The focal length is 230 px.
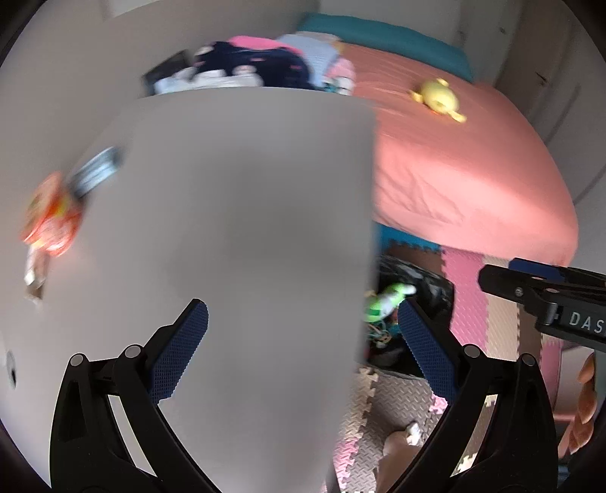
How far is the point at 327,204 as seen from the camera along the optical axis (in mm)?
200

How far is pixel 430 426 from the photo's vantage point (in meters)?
0.624

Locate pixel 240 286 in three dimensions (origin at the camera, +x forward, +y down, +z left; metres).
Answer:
(0.165, 0.031, 0.046)

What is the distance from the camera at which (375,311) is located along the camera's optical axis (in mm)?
741

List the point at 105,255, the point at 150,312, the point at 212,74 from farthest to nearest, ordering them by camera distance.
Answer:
the point at 212,74
the point at 105,255
the point at 150,312

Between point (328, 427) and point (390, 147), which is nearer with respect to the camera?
point (328, 427)

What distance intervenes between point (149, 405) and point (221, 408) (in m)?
0.107

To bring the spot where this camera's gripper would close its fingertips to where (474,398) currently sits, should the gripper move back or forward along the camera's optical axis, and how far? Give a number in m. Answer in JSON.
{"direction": "back", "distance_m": 0.088}

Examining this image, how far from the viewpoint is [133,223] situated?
18.7 centimetres

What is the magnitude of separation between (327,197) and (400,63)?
60.46 inches

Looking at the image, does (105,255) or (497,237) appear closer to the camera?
(105,255)

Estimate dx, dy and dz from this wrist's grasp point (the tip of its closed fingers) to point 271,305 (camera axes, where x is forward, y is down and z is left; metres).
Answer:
(0.028, 0.009, 0.022)

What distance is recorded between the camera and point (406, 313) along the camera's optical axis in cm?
10.0

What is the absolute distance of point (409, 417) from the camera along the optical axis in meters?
0.652

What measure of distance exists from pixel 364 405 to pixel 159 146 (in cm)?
94.0

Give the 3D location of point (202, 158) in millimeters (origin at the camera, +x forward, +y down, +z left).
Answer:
(226, -91, 109)

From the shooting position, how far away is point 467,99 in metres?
0.945

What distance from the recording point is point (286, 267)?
0.172m

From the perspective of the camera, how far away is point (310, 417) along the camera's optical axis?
123 mm

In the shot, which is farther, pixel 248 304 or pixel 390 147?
pixel 390 147

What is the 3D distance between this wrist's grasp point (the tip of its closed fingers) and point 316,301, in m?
0.033

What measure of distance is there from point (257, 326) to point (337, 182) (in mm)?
143

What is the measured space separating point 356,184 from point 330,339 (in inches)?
5.47

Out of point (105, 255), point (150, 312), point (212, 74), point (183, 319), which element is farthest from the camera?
point (212, 74)

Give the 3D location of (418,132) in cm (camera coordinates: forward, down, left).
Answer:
(70.1, -39.2, -40.9)

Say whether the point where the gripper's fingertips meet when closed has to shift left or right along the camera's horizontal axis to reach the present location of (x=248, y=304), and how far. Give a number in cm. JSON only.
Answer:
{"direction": "left", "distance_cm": 3.9}

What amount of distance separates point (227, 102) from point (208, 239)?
0.748 feet
